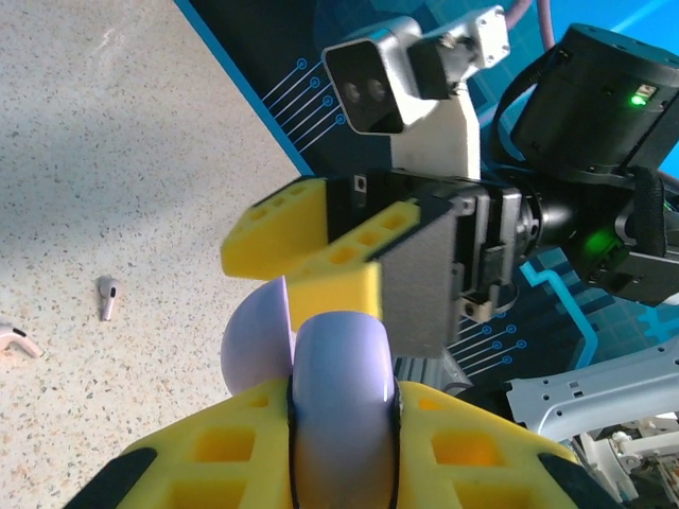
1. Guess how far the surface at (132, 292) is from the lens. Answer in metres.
Around 0.324 m.
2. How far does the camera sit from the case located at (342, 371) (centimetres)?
Around 7.5 cm.
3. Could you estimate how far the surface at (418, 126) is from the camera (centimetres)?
Around 18.7 cm.
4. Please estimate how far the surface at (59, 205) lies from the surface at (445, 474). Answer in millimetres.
Around 348 mm.
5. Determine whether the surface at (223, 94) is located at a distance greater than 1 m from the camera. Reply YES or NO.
NO.
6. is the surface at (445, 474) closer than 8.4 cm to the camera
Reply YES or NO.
YES.
